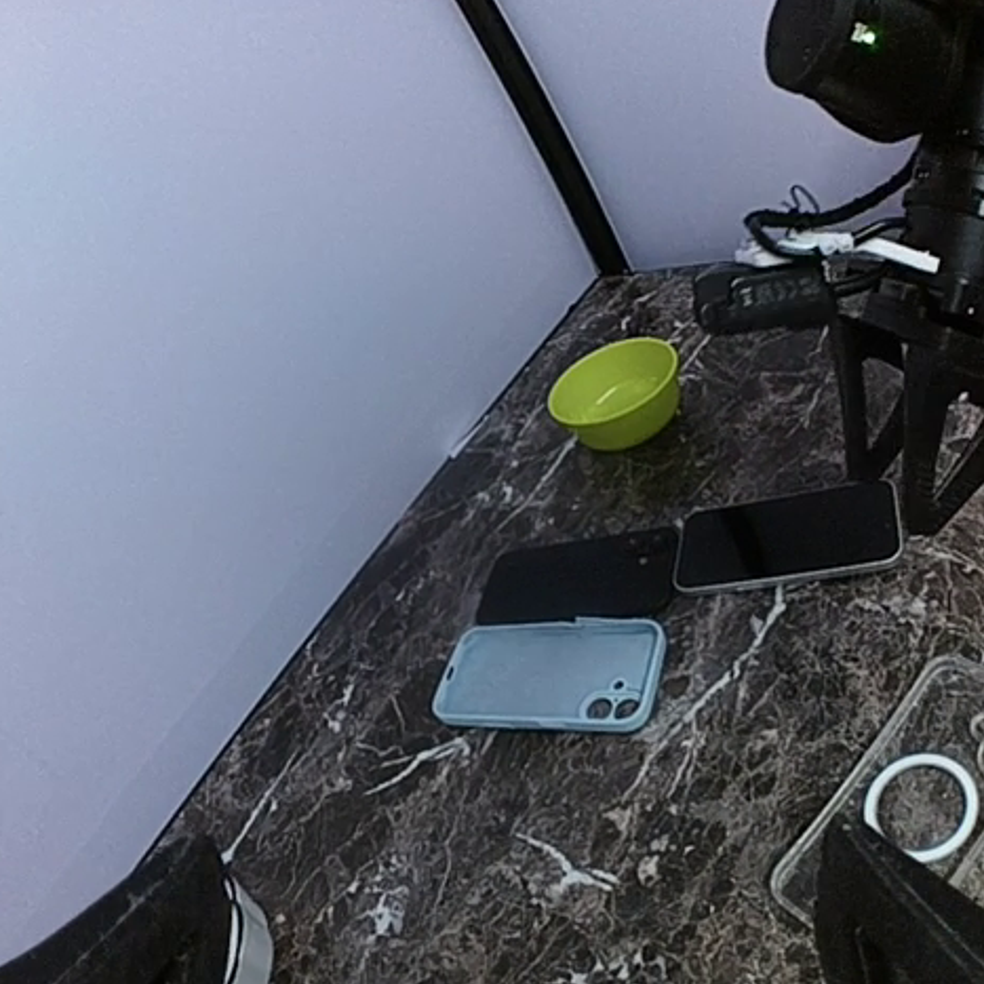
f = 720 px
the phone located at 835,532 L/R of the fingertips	right
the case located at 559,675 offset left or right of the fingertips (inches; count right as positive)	1.1
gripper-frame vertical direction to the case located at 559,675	down
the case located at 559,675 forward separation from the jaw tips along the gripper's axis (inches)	11.7
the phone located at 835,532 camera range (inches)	16.3
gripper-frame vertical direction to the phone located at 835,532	down
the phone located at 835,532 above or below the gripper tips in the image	above
